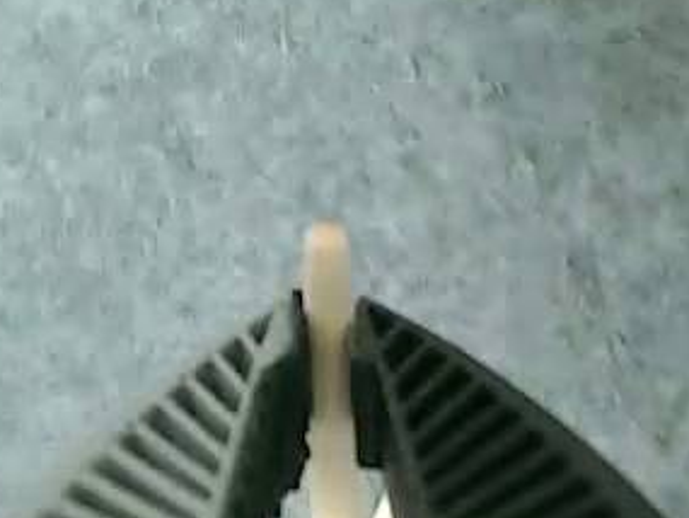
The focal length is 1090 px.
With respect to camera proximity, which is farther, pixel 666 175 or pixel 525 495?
pixel 666 175

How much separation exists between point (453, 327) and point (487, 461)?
0.594 ft

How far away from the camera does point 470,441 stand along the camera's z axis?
0.350ft

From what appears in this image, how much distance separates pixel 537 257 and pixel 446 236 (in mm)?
25

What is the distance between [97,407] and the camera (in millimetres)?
306

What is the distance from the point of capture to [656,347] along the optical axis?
0.272m

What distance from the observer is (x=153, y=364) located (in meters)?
0.303

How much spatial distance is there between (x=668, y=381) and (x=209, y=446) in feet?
0.633

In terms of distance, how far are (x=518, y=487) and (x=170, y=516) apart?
31 millimetres

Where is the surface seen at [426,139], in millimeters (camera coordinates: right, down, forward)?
(22, -32, 287)

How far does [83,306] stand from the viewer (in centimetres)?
30.8

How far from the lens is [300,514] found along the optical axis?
290 millimetres

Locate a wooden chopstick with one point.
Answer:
(327, 267)

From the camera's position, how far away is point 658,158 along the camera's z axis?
273mm

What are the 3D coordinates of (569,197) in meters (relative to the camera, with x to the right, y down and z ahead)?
(0.058, -0.016, 0.278)

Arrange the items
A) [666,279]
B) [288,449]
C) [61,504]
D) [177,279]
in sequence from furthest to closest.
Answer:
[177,279] → [666,279] → [288,449] → [61,504]

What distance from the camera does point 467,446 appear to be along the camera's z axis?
106mm

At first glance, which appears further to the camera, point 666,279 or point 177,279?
point 177,279
